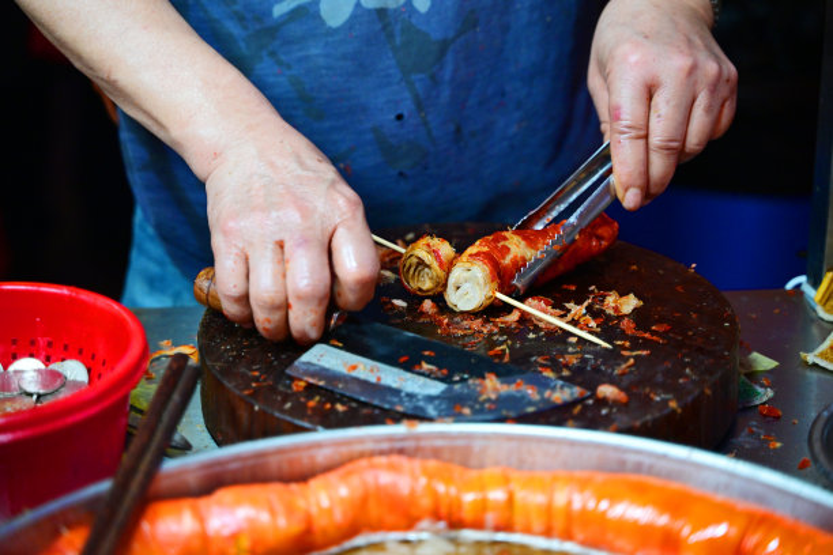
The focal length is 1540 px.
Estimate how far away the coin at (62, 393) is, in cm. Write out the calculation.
Endpoints: (36, 404), (84, 382)
Physical size ~ 3.3 cm
Apparent size = sqrt((84 - 36)**2 + (404 - 382)**2) = 53 px
Distance = focal length * physical size / apparent size = 1540 * 3.3 / 53 = 95.9 cm
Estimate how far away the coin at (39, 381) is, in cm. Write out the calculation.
Endpoints: (17, 384), (65, 380)
Physical size ~ 3.0 cm
Apparent size = sqrt((65 - 17)**2 + (384 - 380)**2) = 48 px
Distance = focal length * physical size / apparent size = 1540 * 3.0 / 48 = 96.2 cm
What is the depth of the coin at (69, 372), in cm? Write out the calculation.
Endpoints: (48, 367), (89, 373)
Physical size ~ 2.6 cm
Apparent size = sqrt((89 - 48)**2 + (373 - 367)**2) = 41 px
Distance = focal length * physical size / apparent size = 1540 * 2.6 / 41 = 97.7 cm
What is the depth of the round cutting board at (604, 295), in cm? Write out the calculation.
Endpoints: (196, 342), (738, 345)
Physical size ~ 37.1 cm
Apparent size = sqrt((738 - 196)**2 + (345 - 342)**2) = 542 px
Distance = focal length * physical size / apparent size = 1540 * 37.1 / 542 = 105.4 cm
